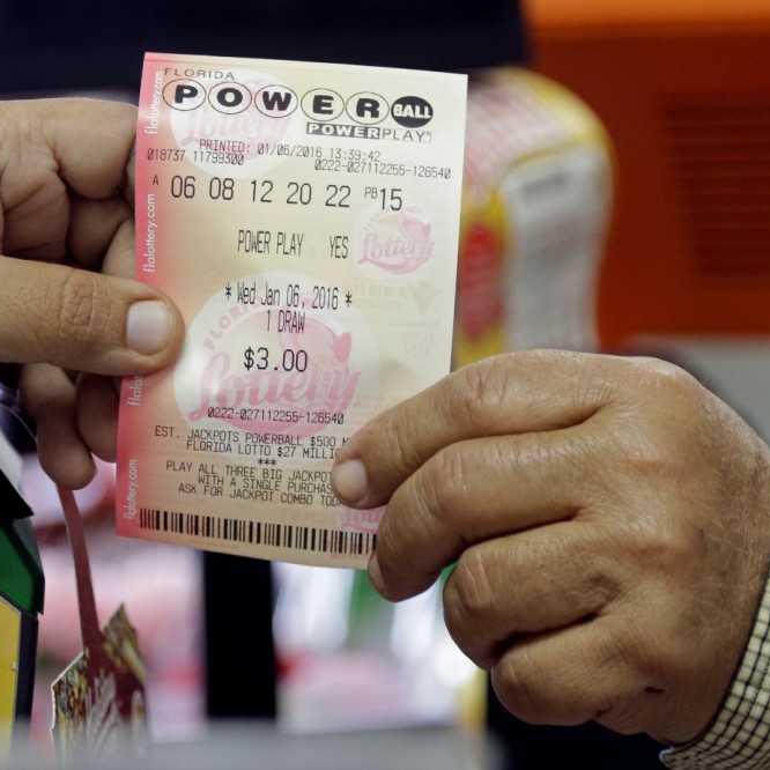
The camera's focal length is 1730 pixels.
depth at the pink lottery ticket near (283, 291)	43.2cm
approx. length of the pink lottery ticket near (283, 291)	12.4cm
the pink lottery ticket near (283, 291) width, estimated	8.0cm
